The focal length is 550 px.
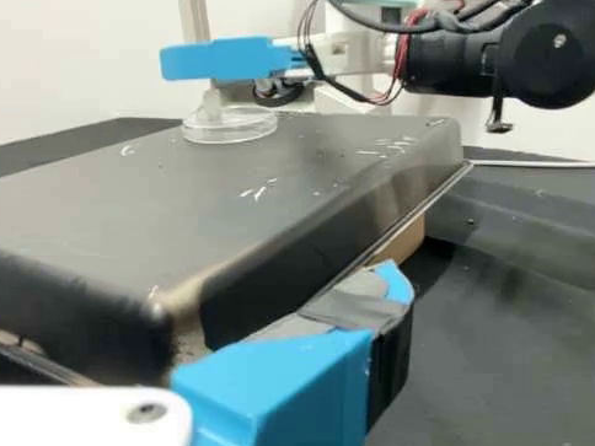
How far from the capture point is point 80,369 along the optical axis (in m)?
0.249

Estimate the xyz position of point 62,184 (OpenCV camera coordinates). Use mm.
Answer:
(-159, -26, 379)

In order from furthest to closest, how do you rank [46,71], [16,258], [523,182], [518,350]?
[46,71]
[523,182]
[518,350]
[16,258]

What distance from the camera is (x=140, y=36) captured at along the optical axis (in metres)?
1.124

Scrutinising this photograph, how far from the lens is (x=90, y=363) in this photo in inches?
9.59

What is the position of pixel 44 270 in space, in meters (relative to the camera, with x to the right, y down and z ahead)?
(-0.114, 0.022, 0.256)

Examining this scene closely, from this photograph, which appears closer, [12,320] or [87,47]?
[12,320]

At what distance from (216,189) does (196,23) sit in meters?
0.512

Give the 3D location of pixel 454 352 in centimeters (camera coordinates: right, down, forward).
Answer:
(10.1, 8.3, 35.2)

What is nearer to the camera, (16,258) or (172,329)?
(172,329)

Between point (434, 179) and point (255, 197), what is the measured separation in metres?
0.168

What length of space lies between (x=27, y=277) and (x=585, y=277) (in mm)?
380

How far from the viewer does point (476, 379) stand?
32.7 centimetres

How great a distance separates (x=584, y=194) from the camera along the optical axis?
0.564 m

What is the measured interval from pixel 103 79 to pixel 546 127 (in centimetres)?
92.2

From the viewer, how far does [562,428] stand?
286mm

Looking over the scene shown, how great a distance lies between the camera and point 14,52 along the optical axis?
1.137m

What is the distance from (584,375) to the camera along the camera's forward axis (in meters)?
0.321

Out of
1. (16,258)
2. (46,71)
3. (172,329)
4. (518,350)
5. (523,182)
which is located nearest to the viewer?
(172,329)

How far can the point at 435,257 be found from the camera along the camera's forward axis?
0.470 m

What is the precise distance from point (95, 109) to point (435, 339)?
3.531 ft

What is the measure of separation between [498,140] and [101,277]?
25.45 inches
